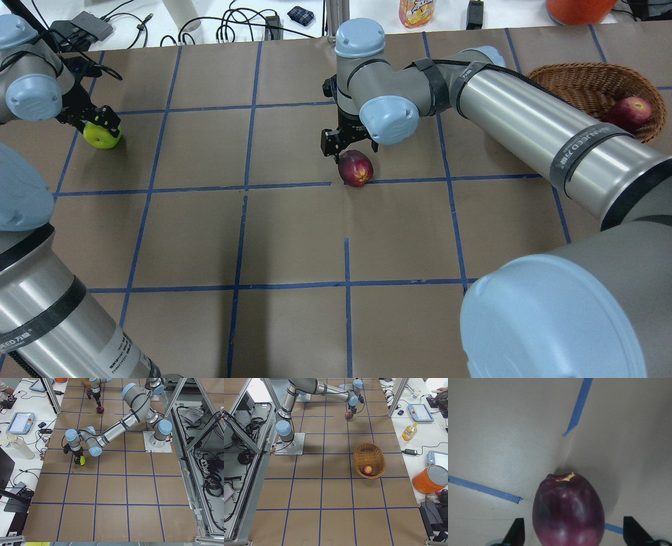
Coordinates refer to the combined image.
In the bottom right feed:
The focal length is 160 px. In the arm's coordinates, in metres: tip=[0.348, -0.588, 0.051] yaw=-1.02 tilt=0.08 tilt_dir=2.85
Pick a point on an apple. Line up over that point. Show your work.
Apple: at (569, 512)
Where the gripper would land: (572, 520)
Error right in the picture ~ -0.003 m
Error up in the picture ~ 0.010 m
Picture right, in the arm's axes = (cos(yaw), sin(yaw)) = (cos(-1.02), sin(-1.02)) = (0.523, -0.852)
Picture up, in the arm's axes = (-sin(yaw), cos(yaw)) = (0.852, 0.523)
Move = error right * picture right + error up * picture up = -0.003 * (0.523, -0.852) + 0.010 * (0.852, 0.523) = (0.007, 0.008) m
Goal = tip + move = (0.348, -0.588) + (0.007, 0.008) = (0.355, -0.580) m
Distance to move = sqrt(0.007**2 + 0.008**2) = 0.011 m
Lined up to begin with (within 0.02 m)? 0.011 < 0.02, so yes
